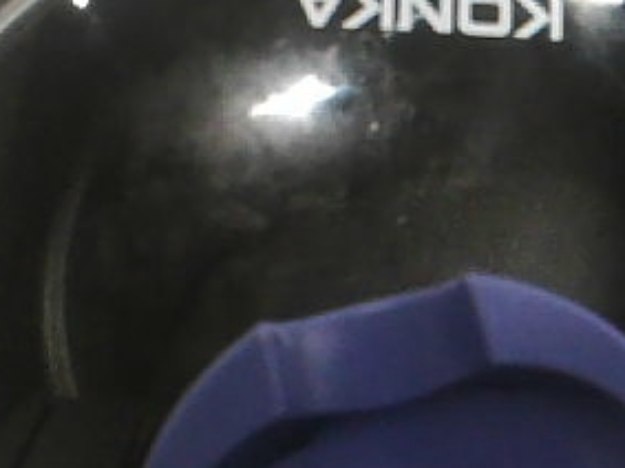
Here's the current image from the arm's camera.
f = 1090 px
Question: Roughly how far is pixel (54, 122) from pixel (619, 310) in the actual scene in centimeters? Tell me briefly.
Answer: Best guess: 8.1 cm.

Question: Find the distance between pixel (54, 122) and the camera. (Unit: centimeters) Tell me briefly.
Answer: Around 15.1 cm.

Question: What's the depth of pixel (619, 310) in this frame in centimeters? Tell me briefly.
Answer: That's 14.7 cm.

Question: the depth at pixel (85, 38) in centimeters? Tell me briefly.
Answer: Estimated at 14.9 cm.

Question: Kindly provide the distance between pixel (85, 38) and pixel (486, 126). (Unit: centimeters) Tell me briefly.
Answer: It's about 5.4 cm.

Question: What's the camera's distance to pixel (590, 78) in centimeters? Tell me briefly.
Answer: Maybe 14.4 cm.

